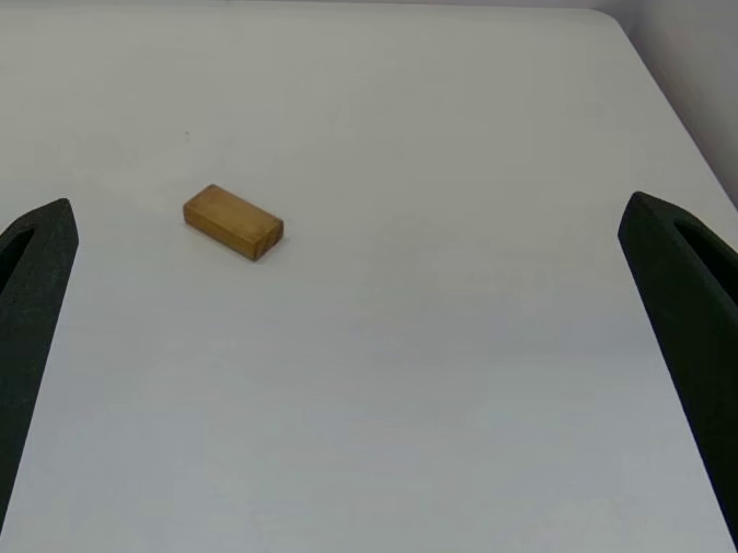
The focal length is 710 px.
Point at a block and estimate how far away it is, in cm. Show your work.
Location: (238, 223)
Endpoints: (191, 199), (274, 244)
Size in the image = sqrt((274 - 191)**2 + (244 - 199)**2) = 94 px
Real size ~ 6.1 cm
Depth = focal length * real size / size in the image = 710 * 6.1 / 94 = 46.1 cm
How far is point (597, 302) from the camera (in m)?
0.406
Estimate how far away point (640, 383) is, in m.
0.362
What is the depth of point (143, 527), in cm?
30.5
